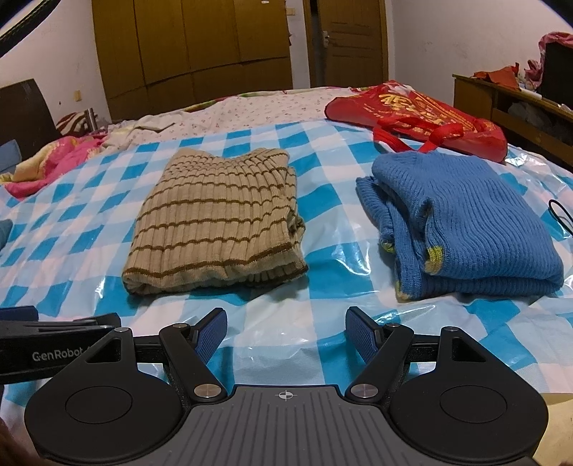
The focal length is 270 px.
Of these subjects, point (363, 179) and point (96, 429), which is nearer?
point (96, 429)

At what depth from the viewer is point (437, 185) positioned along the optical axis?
0.228 metres

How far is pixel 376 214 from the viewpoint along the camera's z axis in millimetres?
259

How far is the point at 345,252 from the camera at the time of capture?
0.243 m

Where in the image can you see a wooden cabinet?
(516, 108)

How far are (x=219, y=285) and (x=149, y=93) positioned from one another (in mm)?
2432

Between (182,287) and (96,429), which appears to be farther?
(182,287)

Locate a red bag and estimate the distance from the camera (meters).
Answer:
(412, 115), 0.501 meters

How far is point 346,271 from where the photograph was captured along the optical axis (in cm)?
23.2

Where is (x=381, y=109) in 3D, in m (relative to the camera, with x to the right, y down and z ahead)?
(0.226, -0.328, 0.546)

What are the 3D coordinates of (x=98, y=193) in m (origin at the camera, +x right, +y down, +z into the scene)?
(-0.375, -0.108, 0.427)

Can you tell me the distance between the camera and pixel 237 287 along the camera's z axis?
232 millimetres

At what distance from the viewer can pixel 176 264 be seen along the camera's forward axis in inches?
8.50

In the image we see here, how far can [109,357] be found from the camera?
7.0 cm

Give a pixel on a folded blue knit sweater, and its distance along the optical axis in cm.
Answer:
(466, 222), 18.7 cm

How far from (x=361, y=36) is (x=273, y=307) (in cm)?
318.4

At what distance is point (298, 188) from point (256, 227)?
136 mm

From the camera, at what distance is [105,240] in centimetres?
29.6

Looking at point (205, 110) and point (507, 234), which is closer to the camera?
point (507, 234)

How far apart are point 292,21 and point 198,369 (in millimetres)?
3019
